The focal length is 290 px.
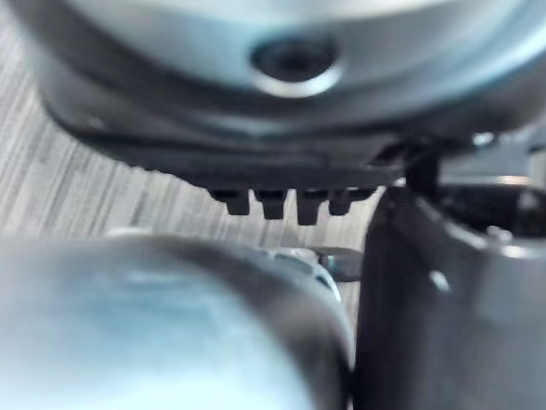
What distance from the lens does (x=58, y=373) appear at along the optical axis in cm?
5.7

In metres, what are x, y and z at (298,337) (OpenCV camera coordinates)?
(0.007, 0.037, 0.077)

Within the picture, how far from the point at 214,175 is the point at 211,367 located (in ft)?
0.15

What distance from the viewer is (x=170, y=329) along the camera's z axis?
66mm

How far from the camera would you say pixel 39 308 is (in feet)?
0.23

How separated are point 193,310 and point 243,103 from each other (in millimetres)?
52

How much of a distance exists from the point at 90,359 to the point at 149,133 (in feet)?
0.15

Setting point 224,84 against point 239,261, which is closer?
point 224,84

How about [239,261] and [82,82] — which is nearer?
[82,82]

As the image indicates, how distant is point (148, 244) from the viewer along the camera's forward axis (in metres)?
0.11

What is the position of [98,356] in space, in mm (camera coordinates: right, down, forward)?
(-35, 31, 58)

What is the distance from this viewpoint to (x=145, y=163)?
0.07 m

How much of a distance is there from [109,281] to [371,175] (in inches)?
2.96

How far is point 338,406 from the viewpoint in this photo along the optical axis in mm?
70

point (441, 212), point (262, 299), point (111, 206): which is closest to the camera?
point (441, 212)

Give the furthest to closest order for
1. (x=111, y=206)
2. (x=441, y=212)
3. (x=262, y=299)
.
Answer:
1. (x=111, y=206)
2. (x=262, y=299)
3. (x=441, y=212)

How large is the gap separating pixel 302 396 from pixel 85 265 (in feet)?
0.24

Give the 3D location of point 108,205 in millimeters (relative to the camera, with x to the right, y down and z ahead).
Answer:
(-323, 1, 584)

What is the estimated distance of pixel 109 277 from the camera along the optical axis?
0.08 metres

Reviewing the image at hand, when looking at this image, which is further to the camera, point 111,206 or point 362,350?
point 111,206

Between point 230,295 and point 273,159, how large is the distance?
4.3 centimetres

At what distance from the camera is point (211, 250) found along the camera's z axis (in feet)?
0.36

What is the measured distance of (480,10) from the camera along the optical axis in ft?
0.14
